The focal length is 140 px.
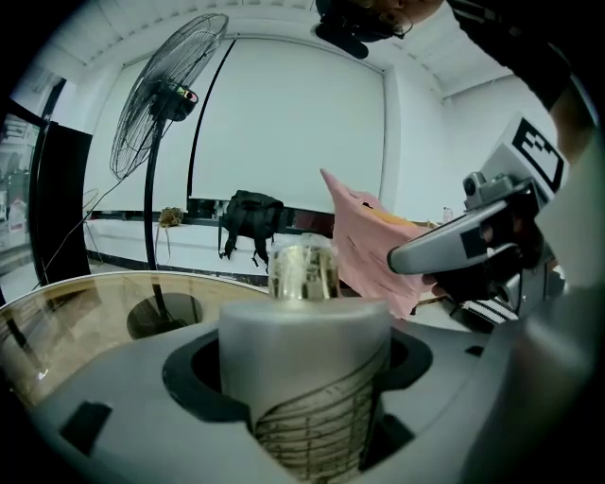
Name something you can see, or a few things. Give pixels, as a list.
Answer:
- container [304, 339]

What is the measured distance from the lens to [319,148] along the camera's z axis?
42.58 inches

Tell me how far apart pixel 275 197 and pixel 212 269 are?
755 mm

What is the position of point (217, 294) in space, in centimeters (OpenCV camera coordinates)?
(-13.6, 8.5, 20.6)

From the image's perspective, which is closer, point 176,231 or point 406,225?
point 406,225

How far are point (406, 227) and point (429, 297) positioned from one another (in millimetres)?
1077

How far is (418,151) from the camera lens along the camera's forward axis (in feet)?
3.30

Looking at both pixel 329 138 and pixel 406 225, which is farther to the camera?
pixel 329 138

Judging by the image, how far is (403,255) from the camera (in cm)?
10.3

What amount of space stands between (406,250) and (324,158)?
1.25m

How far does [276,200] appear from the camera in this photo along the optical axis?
0.97 m

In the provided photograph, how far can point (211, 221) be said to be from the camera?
1163 millimetres

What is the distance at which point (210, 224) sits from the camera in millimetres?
1149

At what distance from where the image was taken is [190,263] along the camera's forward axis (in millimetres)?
902

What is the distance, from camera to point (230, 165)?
39.64 inches

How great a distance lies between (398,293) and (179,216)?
1561 millimetres

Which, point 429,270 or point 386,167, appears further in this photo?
point 386,167

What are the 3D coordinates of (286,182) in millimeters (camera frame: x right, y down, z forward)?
(-116, -494, 1115)
